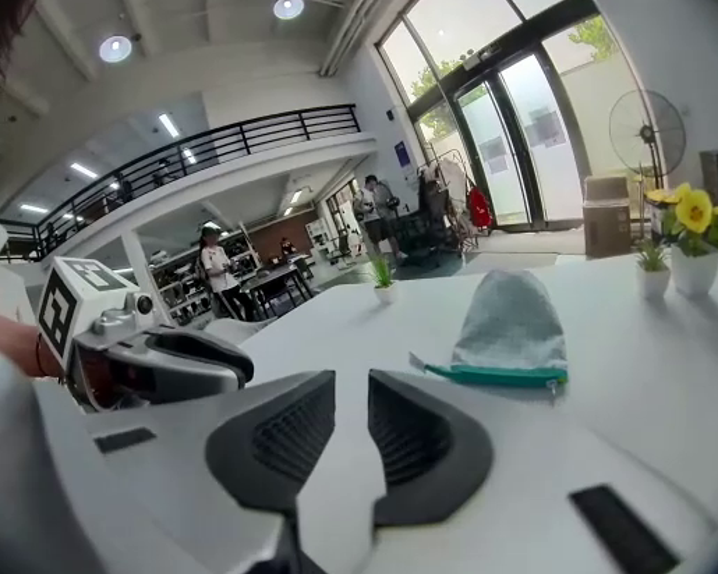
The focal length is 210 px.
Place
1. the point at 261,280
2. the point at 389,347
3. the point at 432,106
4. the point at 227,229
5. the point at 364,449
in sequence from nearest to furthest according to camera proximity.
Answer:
the point at 364,449 < the point at 389,347 < the point at 261,280 < the point at 432,106 < the point at 227,229

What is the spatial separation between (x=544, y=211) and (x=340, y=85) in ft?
15.855

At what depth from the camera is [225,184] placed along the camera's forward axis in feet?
9.874

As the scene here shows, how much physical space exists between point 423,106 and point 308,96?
8.009 ft

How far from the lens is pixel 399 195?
160.23 inches

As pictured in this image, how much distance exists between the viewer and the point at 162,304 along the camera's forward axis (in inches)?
113.76

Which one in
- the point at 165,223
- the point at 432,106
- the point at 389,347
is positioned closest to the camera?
the point at 389,347

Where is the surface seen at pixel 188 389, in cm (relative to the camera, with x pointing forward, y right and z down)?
(11.4, -11.6, 7.4)

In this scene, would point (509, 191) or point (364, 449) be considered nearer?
point (364, 449)

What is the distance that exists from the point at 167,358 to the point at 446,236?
3036mm

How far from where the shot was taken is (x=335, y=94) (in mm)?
3534

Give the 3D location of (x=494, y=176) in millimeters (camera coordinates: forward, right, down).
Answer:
(2634, 2092, -1645)

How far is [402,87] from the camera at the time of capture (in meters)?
2.875

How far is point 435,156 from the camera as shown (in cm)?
313.0

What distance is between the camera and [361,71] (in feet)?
9.810

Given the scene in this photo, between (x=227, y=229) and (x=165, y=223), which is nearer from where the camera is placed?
(x=165, y=223)

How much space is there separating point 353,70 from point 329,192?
3001 mm

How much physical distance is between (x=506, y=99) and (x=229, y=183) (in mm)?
4514

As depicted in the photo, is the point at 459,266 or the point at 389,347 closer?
the point at 389,347

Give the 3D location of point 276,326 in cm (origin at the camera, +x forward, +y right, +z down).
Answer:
(65.5, -26.7, 13.3)

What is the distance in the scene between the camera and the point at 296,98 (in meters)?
3.247

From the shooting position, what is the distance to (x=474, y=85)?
6.538ft

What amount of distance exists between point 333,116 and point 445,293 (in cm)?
489.7
